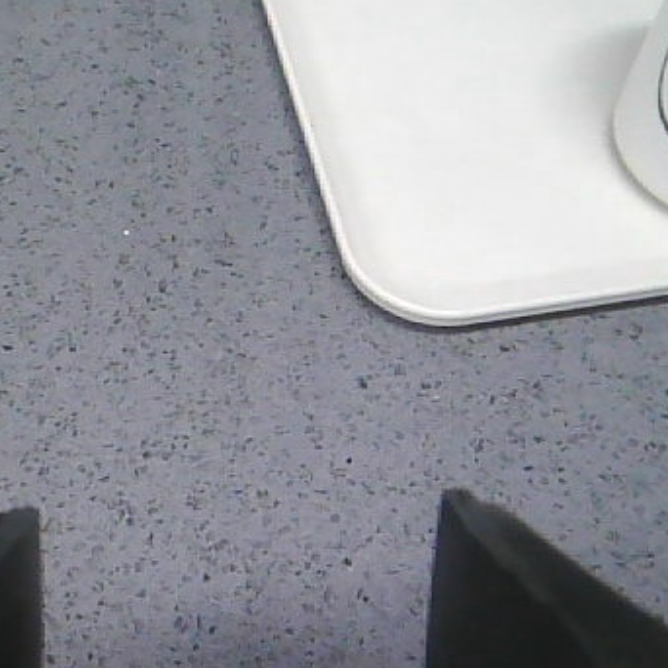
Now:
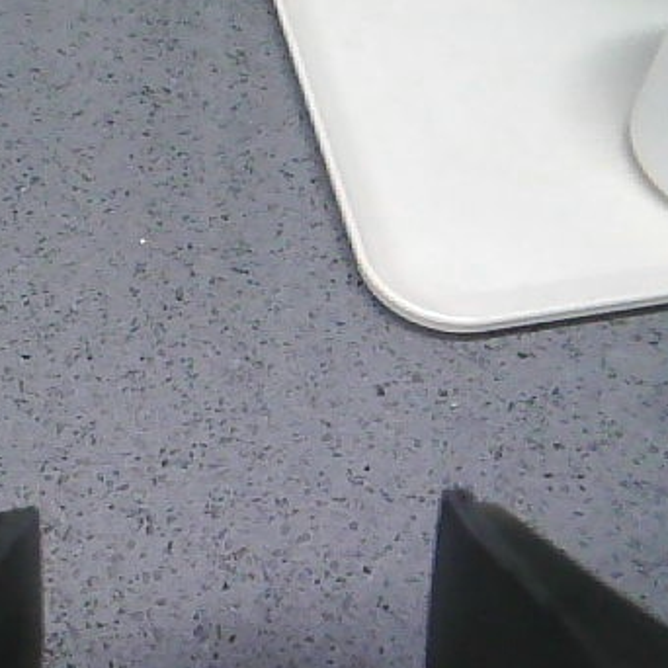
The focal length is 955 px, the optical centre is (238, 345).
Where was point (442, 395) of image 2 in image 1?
[424, 388]
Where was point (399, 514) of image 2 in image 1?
[380, 506]
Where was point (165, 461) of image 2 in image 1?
[146, 453]
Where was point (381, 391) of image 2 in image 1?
[364, 384]
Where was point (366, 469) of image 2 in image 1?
[348, 462]
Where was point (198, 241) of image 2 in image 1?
[181, 233]
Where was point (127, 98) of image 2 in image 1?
[112, 89]
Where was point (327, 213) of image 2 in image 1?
[311, 206]
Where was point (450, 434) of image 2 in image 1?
[431, 427]
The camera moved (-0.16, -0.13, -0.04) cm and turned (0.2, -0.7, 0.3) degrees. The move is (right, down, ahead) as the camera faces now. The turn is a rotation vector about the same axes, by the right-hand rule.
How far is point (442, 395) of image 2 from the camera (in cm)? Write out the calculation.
Match in image 1: (424, 388)
Lens distortion: small
With the camera's turn undone = (424, 388) rotated by (-0.2, 0.7, -0.3) degrees = (436, 390)
Parallax in x = 436 - 442 = -6 px, too small to triangulate
Estimated depth ≈ 30.8 cm
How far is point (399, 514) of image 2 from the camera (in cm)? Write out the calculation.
Match in image 1: (380, 506)
Lens distortion: small
With the camera's turn undone = (380, 506) rotated by (-0.2, 0.7, -0.3) degrees = (393, 509)
Parallax in x = 393 - 399 = -6 px, too small to triangulate
Estimated depth ≈ 28.5 cm
